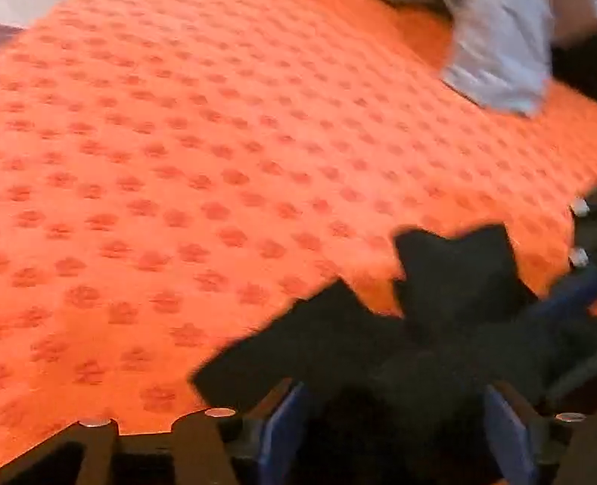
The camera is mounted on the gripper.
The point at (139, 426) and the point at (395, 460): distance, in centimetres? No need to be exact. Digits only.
9
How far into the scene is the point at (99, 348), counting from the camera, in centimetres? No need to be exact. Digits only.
20
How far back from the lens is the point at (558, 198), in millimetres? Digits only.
352
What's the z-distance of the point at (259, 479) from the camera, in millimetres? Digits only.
94
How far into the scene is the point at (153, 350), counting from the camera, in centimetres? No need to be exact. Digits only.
20
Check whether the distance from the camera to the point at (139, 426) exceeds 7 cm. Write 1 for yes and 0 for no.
1
